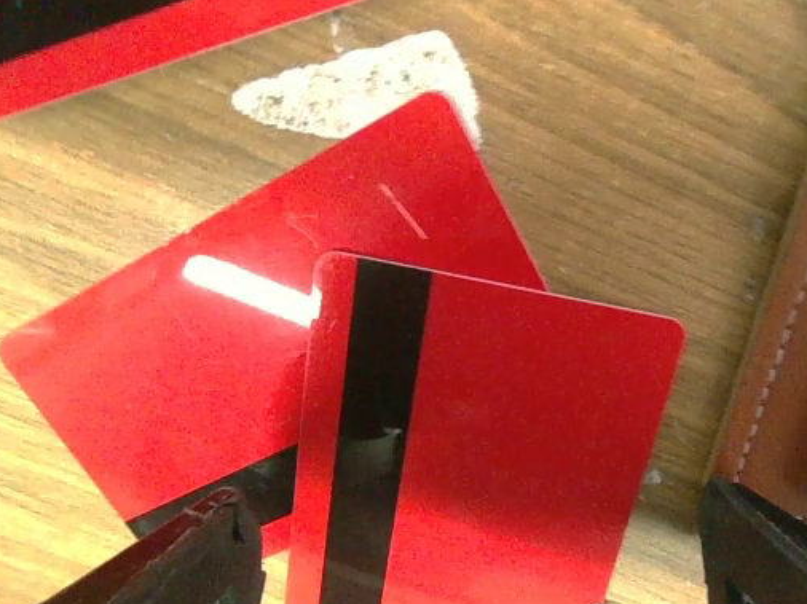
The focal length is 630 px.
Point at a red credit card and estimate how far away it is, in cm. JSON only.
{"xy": [480, 416], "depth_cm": 9.6}
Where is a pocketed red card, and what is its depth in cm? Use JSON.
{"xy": [77, 7], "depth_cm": 8.3}
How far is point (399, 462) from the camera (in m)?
0.100
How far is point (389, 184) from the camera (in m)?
0.087
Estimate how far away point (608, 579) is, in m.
0.103
